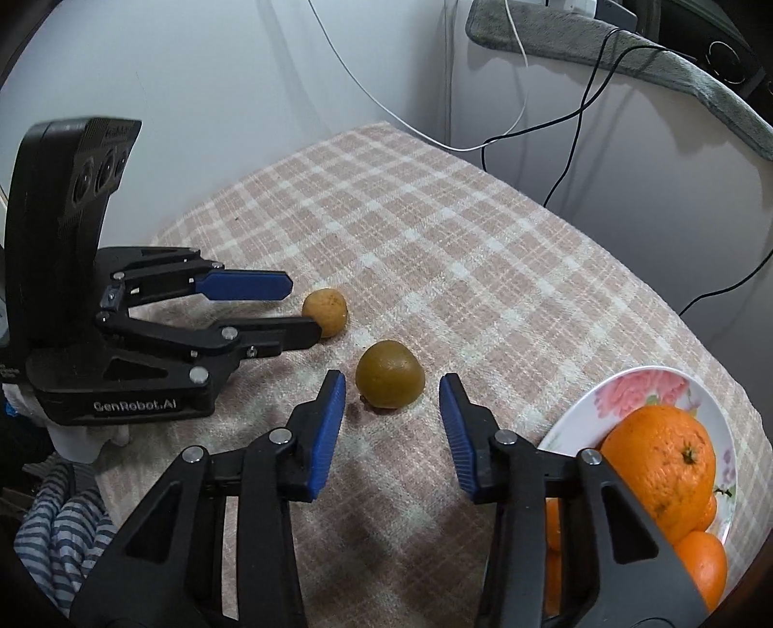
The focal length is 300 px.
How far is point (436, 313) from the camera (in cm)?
17.8
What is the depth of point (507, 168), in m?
0.41
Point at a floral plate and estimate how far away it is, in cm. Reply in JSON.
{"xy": [628, 387], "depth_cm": 10.9}
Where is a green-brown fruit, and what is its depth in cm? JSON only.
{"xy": [390, 375], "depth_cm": 13.1}
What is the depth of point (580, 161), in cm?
29.5
